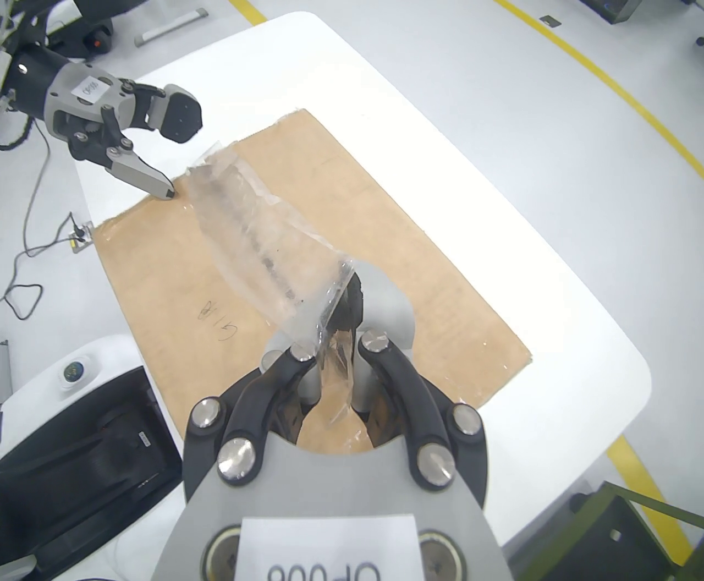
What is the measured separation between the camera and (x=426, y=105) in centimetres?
131.0

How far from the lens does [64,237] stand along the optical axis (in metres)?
1.040

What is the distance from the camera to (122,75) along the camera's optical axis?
4.546 feet

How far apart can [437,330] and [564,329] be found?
0.954 feet

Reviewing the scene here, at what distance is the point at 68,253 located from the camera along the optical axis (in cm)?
101.9

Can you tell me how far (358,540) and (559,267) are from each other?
476 mm

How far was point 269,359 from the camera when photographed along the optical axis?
87 mm

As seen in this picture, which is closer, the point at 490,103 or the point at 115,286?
the point at 115,286

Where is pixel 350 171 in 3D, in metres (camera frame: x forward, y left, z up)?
(0.250, -0.006, 0.101)

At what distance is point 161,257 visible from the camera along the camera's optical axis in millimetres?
228

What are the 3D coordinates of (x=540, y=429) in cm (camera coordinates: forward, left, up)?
(32.2, -25.7, -19.6)

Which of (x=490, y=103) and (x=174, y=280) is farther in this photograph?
(x=490, y=103)

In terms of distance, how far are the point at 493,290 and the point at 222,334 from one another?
1.179 feet

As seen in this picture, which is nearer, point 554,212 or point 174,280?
point 174,280

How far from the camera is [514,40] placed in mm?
1467

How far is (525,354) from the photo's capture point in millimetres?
195

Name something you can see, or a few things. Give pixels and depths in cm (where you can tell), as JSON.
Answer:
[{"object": "brown cardboard box", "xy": [396, 264], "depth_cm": 22.1}, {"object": "floor", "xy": [23, 275]}]

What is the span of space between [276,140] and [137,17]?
95.65 inches
